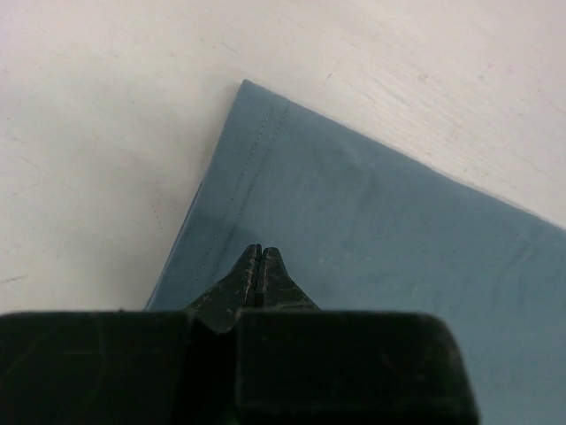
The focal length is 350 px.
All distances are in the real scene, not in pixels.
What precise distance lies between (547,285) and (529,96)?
0.336 ft

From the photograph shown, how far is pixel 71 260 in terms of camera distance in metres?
0.171

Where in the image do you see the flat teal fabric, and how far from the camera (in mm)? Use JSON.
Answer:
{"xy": [371, 221], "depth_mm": 179}

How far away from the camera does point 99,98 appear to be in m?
0.168

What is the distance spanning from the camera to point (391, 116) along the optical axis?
0.583ft

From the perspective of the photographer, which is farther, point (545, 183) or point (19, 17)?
point (545, 183)

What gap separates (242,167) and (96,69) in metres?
0.085

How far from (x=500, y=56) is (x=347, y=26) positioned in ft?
0.272

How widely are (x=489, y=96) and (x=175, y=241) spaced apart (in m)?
0.180

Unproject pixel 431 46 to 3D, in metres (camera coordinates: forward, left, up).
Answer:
(0.177, -0.080, 0.087)

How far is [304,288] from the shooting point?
0.588 feet

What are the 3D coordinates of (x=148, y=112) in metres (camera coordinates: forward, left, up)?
(0.170, 0.063, 0.051)

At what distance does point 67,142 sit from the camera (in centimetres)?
16.8

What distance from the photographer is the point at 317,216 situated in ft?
0.583

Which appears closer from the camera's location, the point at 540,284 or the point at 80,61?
the point at 80,61

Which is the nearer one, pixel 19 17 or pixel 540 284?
pixel 19 17

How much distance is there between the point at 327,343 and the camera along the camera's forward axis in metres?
0.033

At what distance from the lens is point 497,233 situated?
0.605 ft
